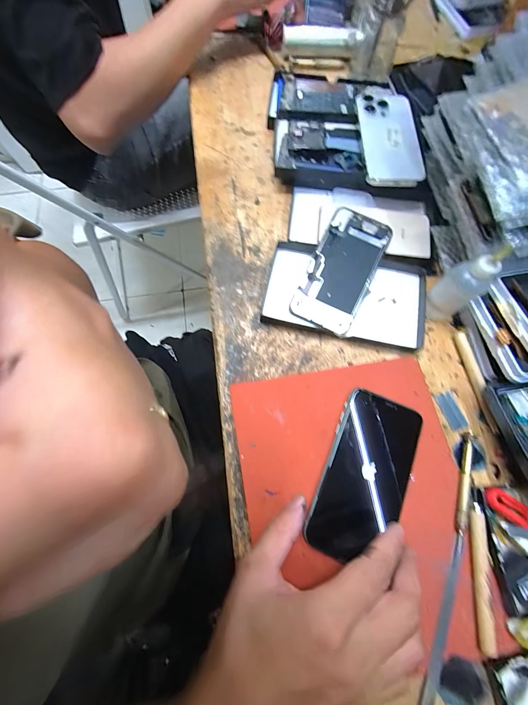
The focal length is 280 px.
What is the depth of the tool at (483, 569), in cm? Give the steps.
Edges: (475, 500), (488, 658)
Physical size across the view ~ 13.4 cm
Apparent size = sqrt((488 - 475)**2 + (658 - 500)**2) = 159 px
Distance from the camera = focal length * physical size / apparent size = 280 * 13.4 / 159 = 23.6 cm
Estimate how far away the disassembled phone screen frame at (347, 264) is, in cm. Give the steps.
Edges: (367, 217), (315, 326)
Physical size across the view ~ 13.7 cm
Apparent size = sqrt((367 - 315)**2 + (326 - 217)**2) = 121 px
Distance from the camera = focal length * physical size / apparent size = 280 * 13.7 / 121 = 31.7 cm
